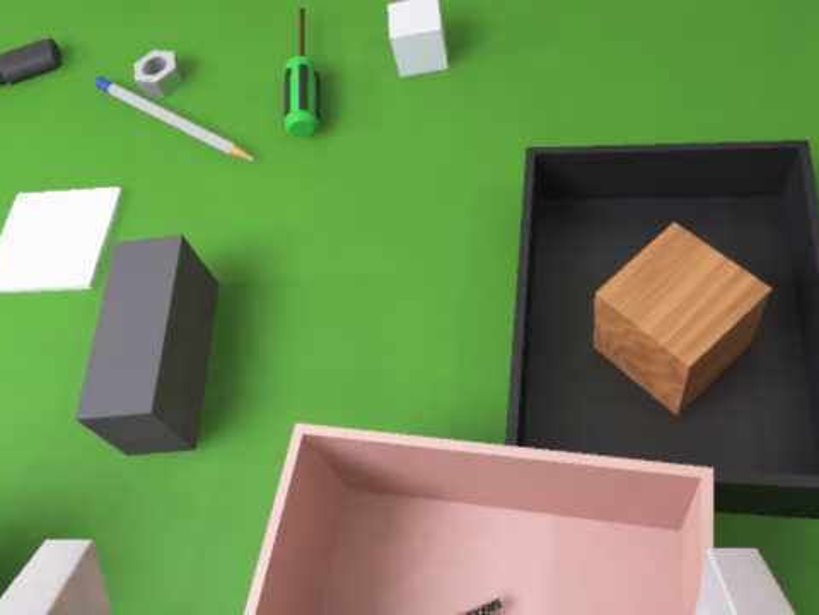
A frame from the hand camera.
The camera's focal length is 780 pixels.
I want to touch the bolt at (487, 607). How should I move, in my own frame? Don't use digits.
Right two centimetres; down twelve centimetres; forward twelve centimetres.

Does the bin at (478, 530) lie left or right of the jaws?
Right.

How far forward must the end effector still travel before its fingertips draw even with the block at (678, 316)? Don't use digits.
Seventeen centimetres.

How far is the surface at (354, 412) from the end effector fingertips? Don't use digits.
Twenty-two centimetres.

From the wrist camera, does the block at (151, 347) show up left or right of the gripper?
Left.

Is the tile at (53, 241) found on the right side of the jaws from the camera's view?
No.

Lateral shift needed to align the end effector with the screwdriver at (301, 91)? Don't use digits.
Left eight centimetres.

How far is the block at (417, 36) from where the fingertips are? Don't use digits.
Thirty-six centimetres.

